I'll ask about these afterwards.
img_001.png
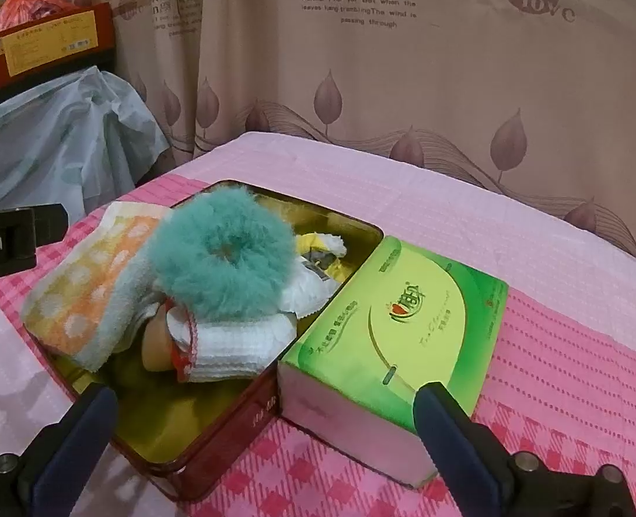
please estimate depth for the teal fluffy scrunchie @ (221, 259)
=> 19.0 centimeters or so.
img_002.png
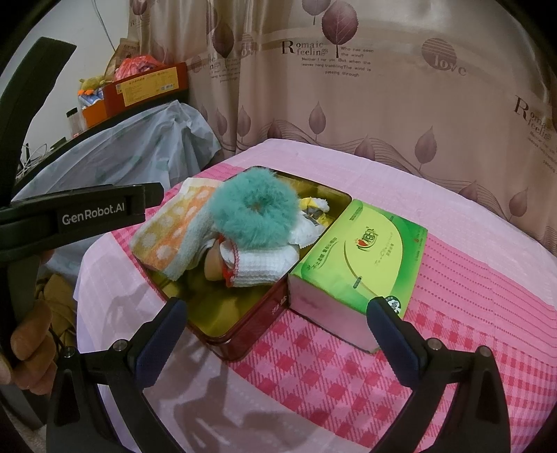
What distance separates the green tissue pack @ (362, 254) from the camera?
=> Its depth is about 16.9 centimeters.
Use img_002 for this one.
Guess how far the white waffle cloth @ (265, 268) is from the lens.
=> Estimated at 18.7 centimeters.
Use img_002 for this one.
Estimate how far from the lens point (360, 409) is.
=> Estimated at 12.4 centimeters.
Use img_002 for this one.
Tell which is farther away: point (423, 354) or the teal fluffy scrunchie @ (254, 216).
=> That's the teal fluffy scrunchie @ (254, 216).
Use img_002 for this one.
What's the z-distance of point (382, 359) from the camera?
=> The depth is 15.6 centimeters.
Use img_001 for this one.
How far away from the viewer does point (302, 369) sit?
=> Estimated at 16.1 centimeters.
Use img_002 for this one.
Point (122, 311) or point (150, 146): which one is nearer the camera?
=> It's point (122, 311).
